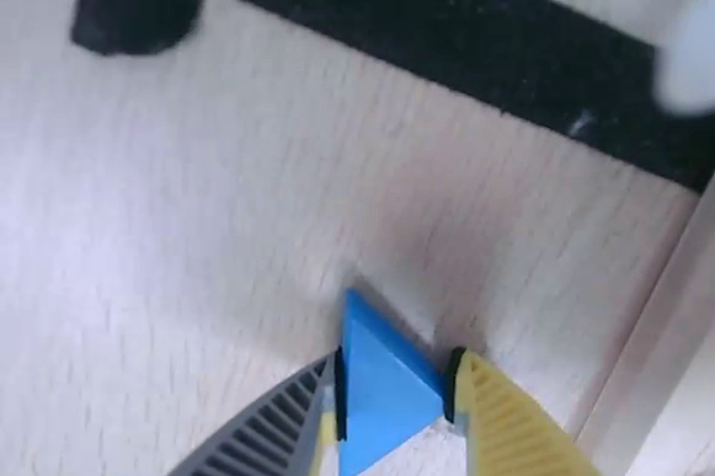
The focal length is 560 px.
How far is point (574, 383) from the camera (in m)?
0.123
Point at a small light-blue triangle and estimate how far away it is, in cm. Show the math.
Pixel: (374, 405)
Opposite edges: (336, 386), (443, 390)
Apparent size = √((443 - 336)² + (390 - 386)²) = 107 px
Real size ≈ 2.2 cm
Depth = focal length · real size / apparent size = 560 · 2.2 / 107 = 11.5 cm
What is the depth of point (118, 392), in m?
0.118
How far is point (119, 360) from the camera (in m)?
0.114
